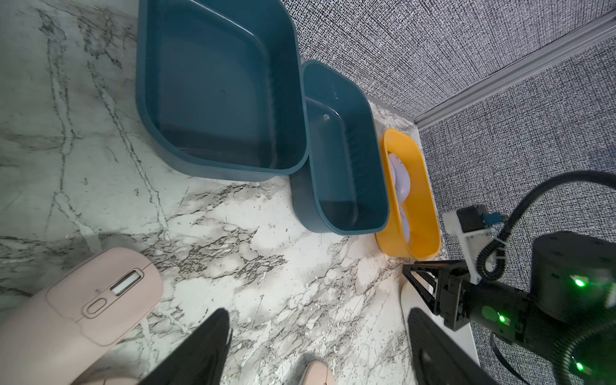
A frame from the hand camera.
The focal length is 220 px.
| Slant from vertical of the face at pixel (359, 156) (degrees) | 7° |
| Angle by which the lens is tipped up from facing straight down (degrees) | 41° |
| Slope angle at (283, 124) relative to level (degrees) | 84° |
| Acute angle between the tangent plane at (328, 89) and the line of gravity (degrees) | 10° |
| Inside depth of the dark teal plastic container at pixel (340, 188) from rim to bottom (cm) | 6 cm |
